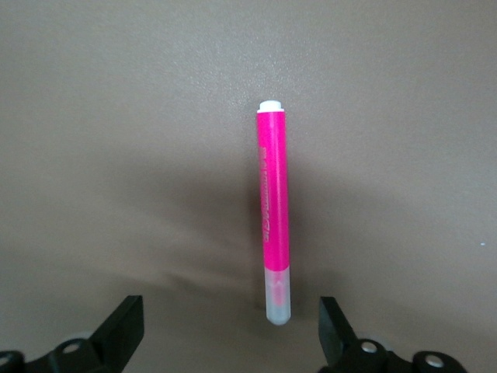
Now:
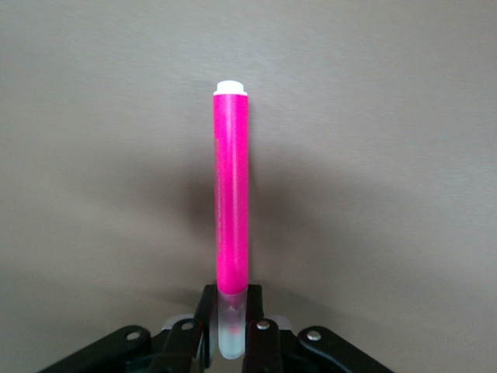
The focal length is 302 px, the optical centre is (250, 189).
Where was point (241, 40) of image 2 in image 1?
[248, 45]
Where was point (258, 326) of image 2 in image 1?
on the gripper
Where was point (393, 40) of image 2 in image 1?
[378, 46]
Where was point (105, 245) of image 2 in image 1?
[125, 224]
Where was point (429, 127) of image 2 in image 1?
[409, 120]
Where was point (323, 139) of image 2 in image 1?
[318, 131]
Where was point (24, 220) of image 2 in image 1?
[54, 202]
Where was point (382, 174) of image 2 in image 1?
[369, 162]
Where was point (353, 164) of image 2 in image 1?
[344, 153]
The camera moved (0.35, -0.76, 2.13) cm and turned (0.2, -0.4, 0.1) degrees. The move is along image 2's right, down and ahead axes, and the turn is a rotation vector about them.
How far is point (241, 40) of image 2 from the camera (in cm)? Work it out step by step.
In image 1: (248, 45)
Lens distortion: small
Without the rotation = (248, 45) rotated by (-0.2, 0.4, -0.1) degrees = (250, 46)
Shift in x = 250 - 241 = 9 px, too small to triangulate
Depth ~ 13.4 cm
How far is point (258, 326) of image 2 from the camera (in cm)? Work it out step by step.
In image 1: it moves with the camera, so can't triangulate
Depth ~ 11.6 cm
